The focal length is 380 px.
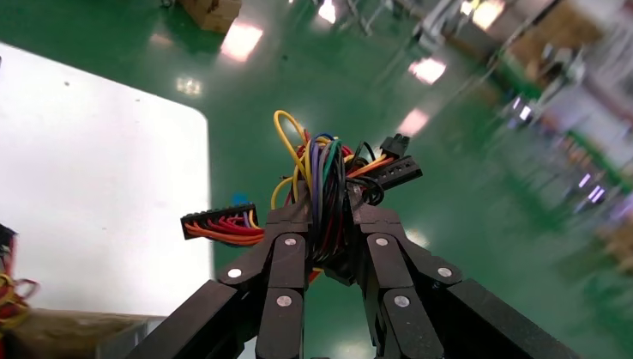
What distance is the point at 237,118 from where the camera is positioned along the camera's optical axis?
243.3cm

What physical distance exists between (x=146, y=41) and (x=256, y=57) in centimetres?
93.4

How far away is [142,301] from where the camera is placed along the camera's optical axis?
66.0cm

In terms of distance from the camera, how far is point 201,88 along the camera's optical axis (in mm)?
2405

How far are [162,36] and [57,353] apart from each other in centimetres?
259.2

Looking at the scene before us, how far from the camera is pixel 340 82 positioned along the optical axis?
373.7 cm

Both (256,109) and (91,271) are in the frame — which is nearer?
(91,271)

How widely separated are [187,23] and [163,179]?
2401 millimetres

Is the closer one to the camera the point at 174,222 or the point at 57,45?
the point at 174,222

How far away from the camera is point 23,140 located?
2.356ft

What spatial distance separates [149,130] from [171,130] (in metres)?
0.058

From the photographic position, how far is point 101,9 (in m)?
2.351

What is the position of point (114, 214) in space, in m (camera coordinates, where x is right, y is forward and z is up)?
(-0.405, 0.730, -0.070)

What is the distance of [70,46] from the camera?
198.2 centimetres

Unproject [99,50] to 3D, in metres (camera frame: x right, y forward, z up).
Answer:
(-1.242, 2.100, 0.737)

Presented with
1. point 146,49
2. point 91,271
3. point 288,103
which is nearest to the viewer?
point 91,271

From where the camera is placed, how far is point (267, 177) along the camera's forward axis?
7.322ft

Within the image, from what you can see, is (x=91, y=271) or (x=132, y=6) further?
(x=132, y=6)

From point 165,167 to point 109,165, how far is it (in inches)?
4.86

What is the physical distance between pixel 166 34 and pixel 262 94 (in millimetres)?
762

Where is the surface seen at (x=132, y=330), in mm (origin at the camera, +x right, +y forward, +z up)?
(-190, 373, -155)

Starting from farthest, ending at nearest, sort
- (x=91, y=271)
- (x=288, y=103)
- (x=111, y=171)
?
1. (x=288, y=103)
2. (x=111, y=171)
3. (x=91, y=271)

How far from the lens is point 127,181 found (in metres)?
0.795
